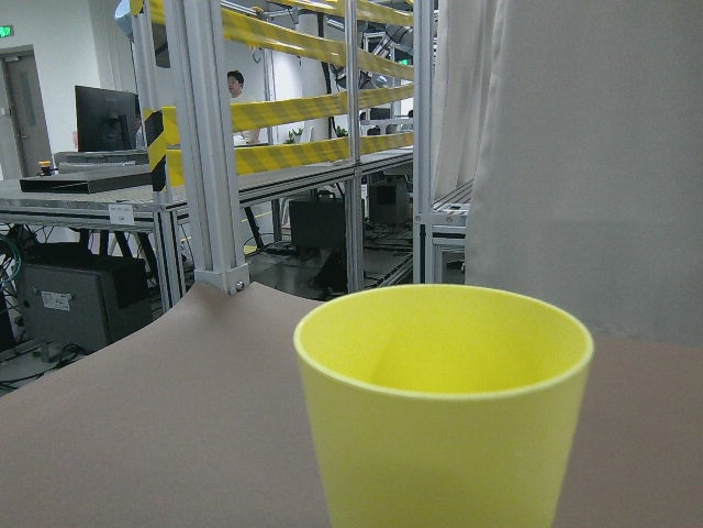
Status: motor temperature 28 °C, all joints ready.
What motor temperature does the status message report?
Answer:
28 °C
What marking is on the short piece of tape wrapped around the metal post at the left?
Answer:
Black and yellow diagonal stripes
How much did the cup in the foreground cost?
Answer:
I can't tell the cup's price from the photo.
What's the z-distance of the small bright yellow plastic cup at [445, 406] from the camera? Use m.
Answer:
0.119 m
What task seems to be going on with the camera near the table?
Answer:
It looks like a robot or hand-held gripper is approaching a cup, perhaps to pick it up.
